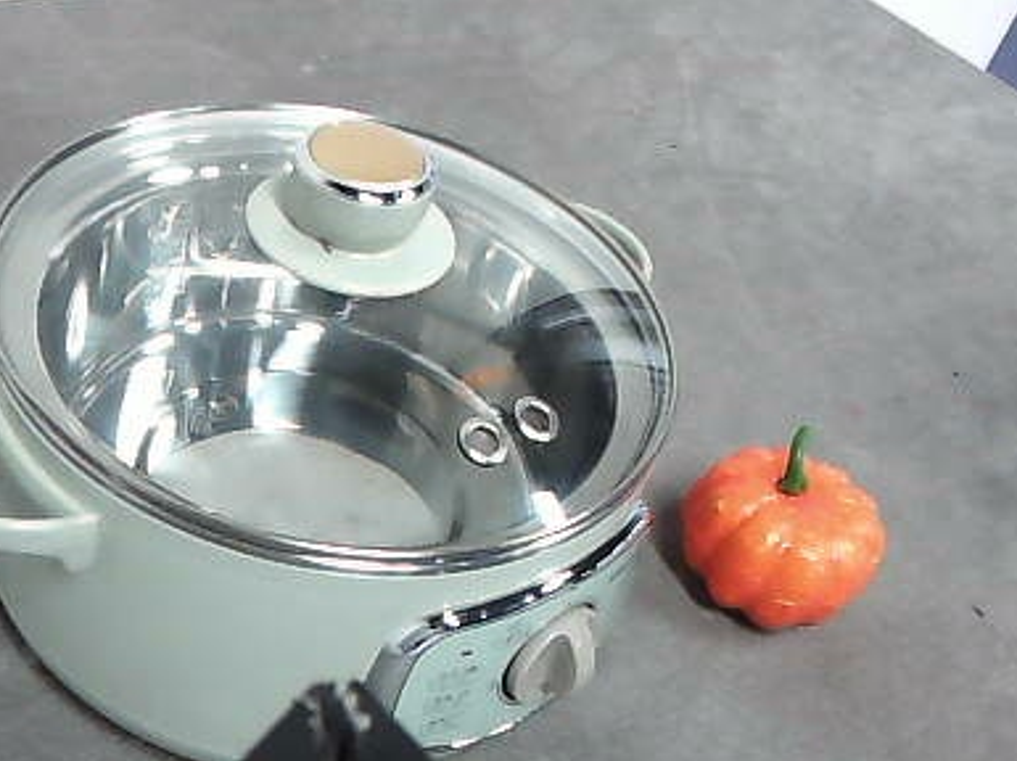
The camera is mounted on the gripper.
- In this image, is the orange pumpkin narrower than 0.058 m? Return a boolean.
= False
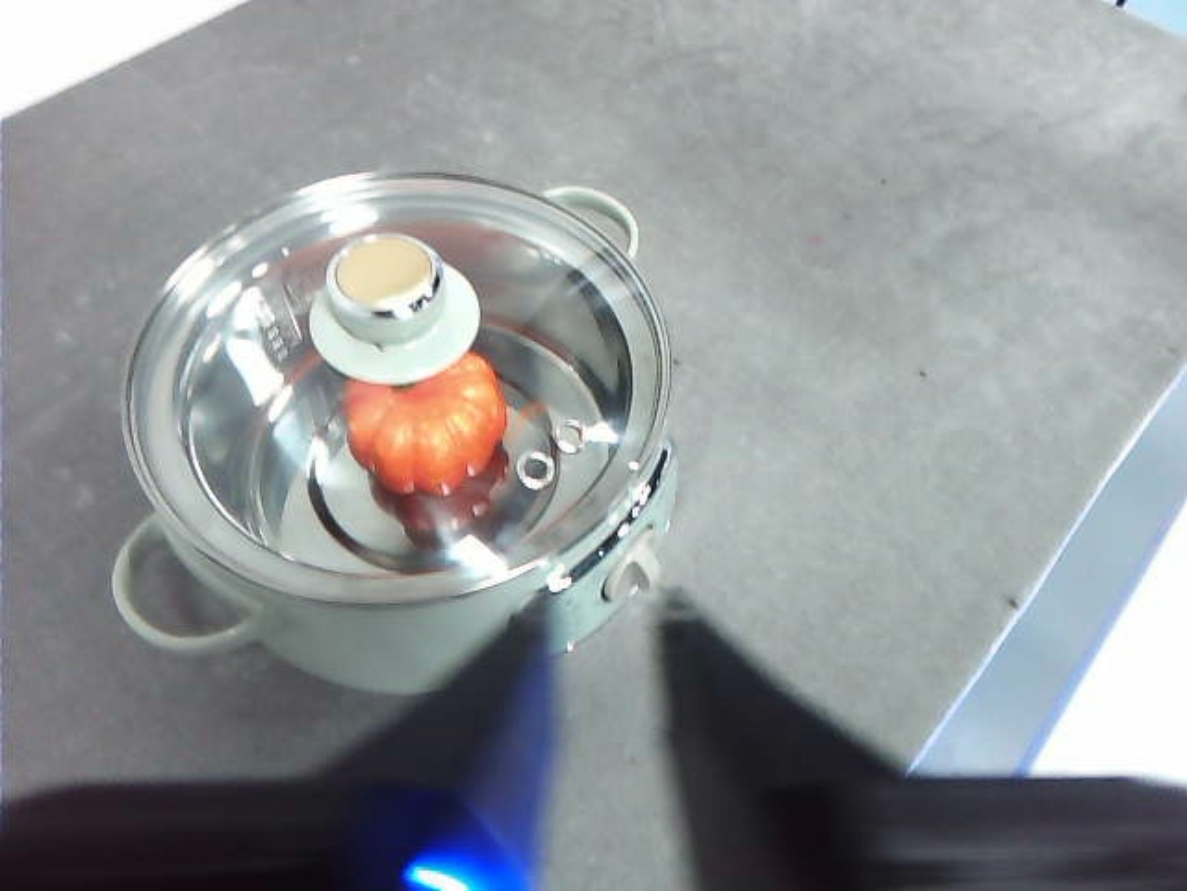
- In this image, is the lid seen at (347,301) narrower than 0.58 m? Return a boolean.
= True
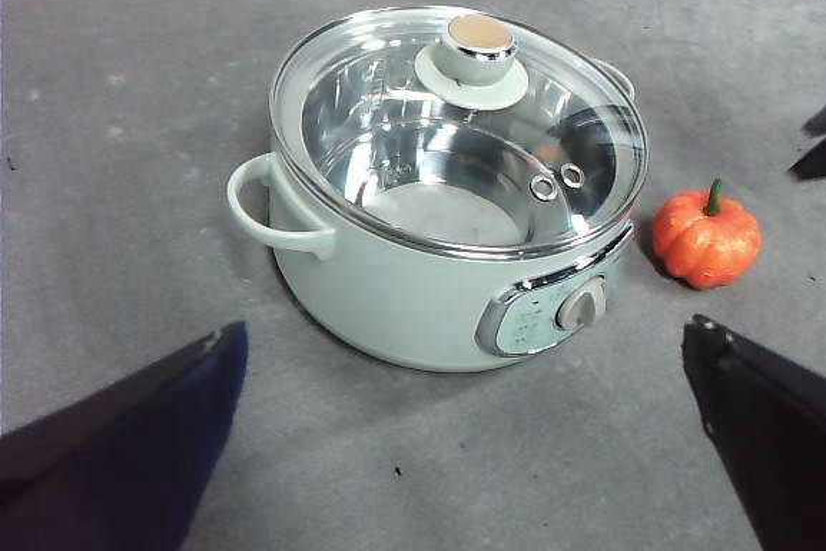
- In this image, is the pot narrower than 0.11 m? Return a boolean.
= False
